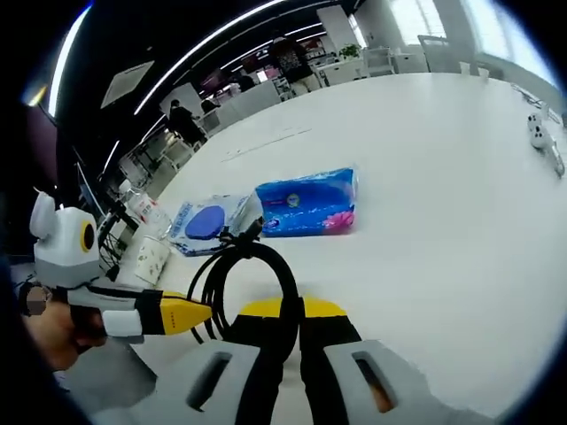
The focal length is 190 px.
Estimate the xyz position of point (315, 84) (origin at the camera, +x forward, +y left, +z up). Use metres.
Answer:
(2.241, -0.346, 1.929)

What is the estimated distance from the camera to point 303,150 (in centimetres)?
36.6

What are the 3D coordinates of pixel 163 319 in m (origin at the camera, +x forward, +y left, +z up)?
(0.095, 0.093, -0.075)

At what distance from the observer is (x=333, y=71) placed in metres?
2.207

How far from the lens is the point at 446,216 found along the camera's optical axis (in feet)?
0.489

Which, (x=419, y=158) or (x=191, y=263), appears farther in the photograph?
(x=191, y=263)

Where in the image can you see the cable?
[252, 279]

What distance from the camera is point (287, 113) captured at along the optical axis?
0.651 metres

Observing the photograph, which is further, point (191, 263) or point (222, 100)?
point (222, 100)

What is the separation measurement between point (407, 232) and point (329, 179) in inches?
4.31

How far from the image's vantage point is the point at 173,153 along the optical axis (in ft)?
8.713

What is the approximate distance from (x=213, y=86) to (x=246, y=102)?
8.652 ft

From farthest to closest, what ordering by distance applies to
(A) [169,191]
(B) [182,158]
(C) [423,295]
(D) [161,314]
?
1. (B) [182,158]
2. (A) [169,191]
3. (C) [423,295]
4. (D) [161,314]

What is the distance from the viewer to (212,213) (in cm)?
32.3

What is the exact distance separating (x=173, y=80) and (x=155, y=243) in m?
5.797

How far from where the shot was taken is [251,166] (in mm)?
420

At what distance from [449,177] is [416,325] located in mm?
187

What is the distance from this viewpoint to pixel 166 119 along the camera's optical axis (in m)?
4.019
